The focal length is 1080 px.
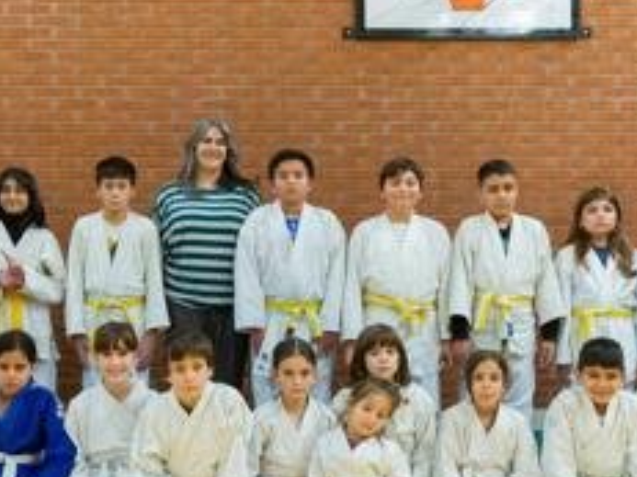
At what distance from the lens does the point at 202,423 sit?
161 inches

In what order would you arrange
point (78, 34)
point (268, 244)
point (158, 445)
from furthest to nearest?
point (78, 34), point (268, 244), point (158, 445)

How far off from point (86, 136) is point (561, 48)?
9.10 ft

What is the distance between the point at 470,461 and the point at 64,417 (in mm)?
1704

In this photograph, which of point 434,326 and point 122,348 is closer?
point 122,348

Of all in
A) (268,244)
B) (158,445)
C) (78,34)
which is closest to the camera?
(158,445)

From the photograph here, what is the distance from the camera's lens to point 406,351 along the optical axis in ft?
16.2

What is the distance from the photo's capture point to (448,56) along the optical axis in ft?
20.4

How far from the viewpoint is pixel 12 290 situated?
199 inches

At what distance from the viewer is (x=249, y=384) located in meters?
5.47

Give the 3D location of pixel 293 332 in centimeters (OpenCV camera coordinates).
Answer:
(-12, 43, 500)

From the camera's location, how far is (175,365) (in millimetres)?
4119

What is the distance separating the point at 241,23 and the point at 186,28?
1.04 ft

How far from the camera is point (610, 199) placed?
5.05m

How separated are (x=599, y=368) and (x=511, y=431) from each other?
431mm

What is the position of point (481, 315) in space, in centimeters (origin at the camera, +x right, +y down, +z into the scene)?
(75, 36, 508)

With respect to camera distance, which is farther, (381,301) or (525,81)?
(525,81)

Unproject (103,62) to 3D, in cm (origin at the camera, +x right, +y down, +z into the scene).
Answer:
(-123, -101, 609)

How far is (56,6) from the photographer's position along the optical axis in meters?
6.05

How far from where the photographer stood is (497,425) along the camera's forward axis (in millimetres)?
4349

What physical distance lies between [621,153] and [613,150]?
5 centimetres

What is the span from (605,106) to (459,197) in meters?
1.00

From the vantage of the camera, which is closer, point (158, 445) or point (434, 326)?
point (158, 445)
